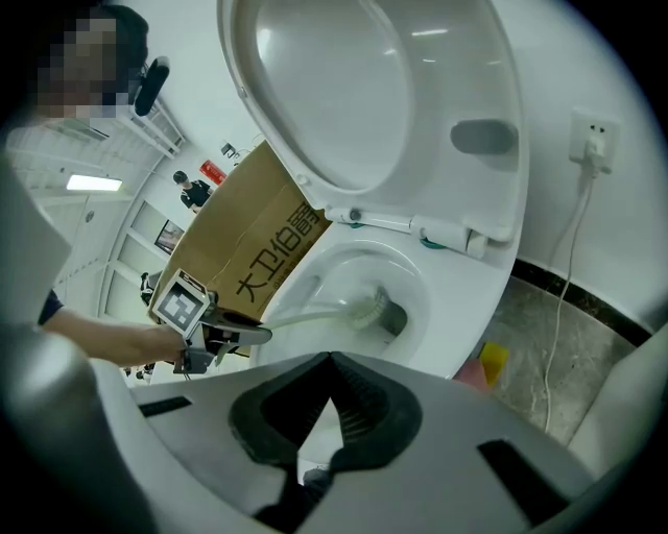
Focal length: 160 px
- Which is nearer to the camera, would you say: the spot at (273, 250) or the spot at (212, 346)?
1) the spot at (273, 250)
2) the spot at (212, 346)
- 2
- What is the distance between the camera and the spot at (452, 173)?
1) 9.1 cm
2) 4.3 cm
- 1
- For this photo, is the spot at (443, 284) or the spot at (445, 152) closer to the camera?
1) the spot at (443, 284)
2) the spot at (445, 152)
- 2
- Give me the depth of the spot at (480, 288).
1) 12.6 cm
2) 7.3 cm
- 1
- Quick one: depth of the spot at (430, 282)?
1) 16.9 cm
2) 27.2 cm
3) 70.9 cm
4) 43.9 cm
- 1
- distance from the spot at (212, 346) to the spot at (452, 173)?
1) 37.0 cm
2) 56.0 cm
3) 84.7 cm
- 1
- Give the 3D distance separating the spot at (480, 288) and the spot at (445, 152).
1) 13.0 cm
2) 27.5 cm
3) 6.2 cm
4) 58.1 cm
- 1
